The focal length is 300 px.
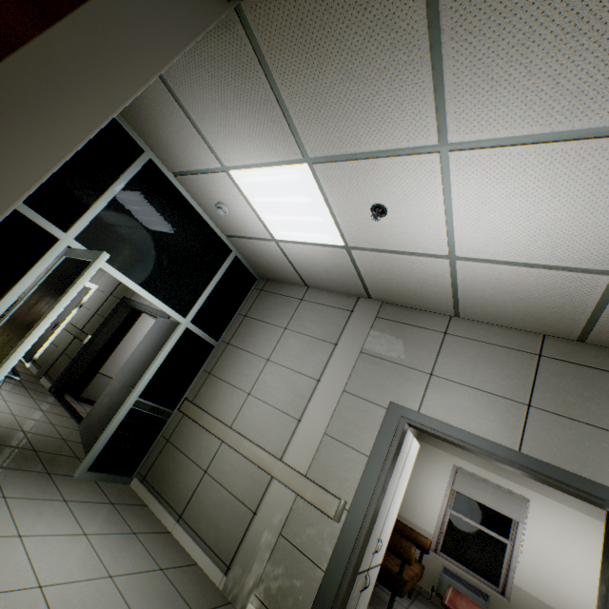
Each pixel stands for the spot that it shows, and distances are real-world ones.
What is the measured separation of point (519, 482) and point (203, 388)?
6467 mm

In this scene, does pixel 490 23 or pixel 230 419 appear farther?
pixel 230 419

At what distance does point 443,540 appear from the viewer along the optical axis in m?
6.19

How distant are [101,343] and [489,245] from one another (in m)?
6.84

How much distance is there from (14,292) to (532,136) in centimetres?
389

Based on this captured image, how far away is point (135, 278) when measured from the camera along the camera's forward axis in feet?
11.3

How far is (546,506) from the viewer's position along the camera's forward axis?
5762 mm

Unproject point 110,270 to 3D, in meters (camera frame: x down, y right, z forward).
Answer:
(-0.35, -2.03, 3.20)

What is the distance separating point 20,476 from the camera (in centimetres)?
285

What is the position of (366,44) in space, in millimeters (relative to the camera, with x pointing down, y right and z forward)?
(-1312, 314, 1535)

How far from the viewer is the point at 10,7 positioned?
3.36 feet

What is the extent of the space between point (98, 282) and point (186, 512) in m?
6.26

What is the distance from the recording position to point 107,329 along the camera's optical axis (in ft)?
20.3

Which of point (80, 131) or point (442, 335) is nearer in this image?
point (80, 131)

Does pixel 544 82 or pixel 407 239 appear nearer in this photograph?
pixel 544 82

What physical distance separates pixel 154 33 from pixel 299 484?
135 inches

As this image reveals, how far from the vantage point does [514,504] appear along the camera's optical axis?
5926 mm

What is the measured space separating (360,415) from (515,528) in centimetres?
540

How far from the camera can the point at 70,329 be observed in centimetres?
665

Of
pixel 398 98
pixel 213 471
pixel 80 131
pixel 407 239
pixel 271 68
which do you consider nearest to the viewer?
pixel 80 131

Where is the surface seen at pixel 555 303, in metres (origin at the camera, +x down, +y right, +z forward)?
(-0.01, 2.00, 2.43)

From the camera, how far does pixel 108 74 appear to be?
1.25m

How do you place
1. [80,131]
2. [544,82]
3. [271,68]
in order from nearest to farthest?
[80,131]
[544,82]
[271,68]
